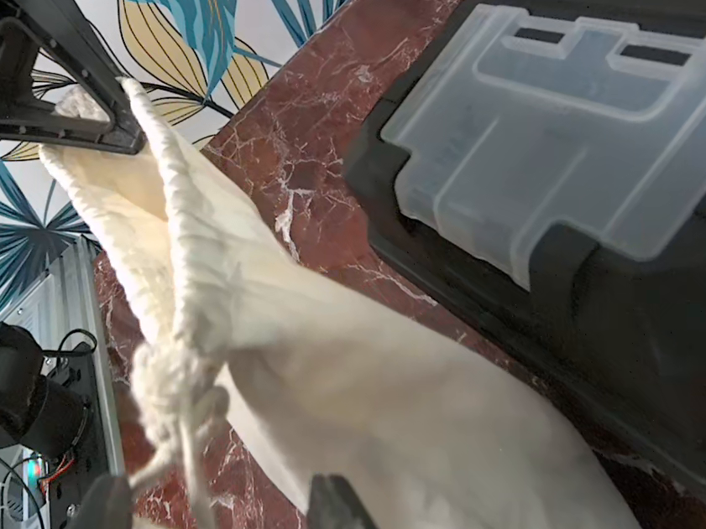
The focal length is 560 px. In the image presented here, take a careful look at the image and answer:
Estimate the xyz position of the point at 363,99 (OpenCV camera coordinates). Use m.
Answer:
(0.008, -0.166, 0.609)

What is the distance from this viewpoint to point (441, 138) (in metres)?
0.27

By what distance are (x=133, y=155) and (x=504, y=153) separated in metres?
0.15

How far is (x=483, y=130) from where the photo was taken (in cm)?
25.4

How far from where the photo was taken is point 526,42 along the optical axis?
0.871 ft

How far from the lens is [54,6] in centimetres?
18.4

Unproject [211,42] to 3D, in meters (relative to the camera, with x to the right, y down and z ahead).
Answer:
(-0.193, -0.286, 0.731)

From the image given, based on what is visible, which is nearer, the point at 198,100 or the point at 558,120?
the point at 558,120

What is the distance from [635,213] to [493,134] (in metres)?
0.06

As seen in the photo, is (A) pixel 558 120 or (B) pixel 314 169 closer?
(A) pixel 558 120

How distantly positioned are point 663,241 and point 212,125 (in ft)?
2.27

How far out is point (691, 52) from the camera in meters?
0.23

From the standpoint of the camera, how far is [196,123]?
0.78 m

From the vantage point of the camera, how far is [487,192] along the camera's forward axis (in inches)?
9.45

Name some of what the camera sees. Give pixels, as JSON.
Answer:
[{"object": "knotted cord", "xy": [184, 453]}]

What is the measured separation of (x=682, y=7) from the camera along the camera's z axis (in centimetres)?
23.6

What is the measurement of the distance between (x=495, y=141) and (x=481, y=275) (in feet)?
0.17

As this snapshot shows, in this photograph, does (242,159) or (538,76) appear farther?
(242,159)
